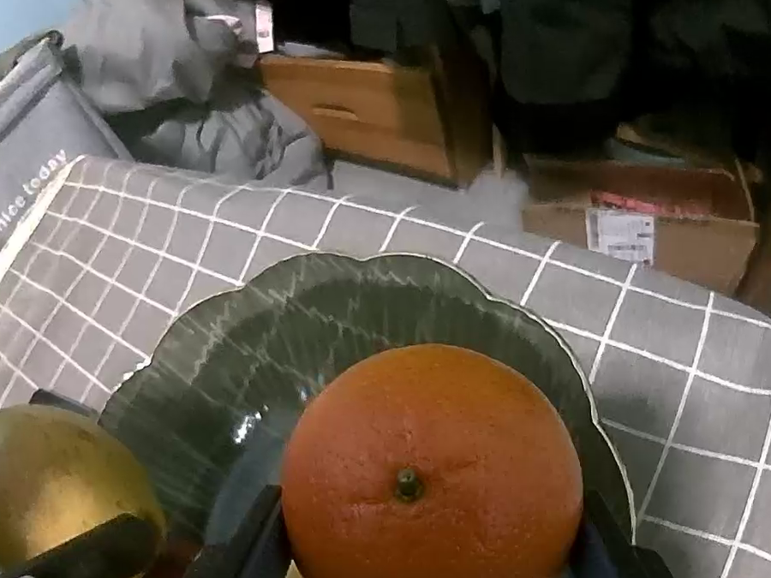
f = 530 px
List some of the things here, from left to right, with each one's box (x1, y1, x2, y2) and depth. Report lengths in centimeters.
wooden drawer: [259, 56, 489, 182], 66.0 cm
brown cardboard box: [523, 158, 758, 294], 49.8 cm

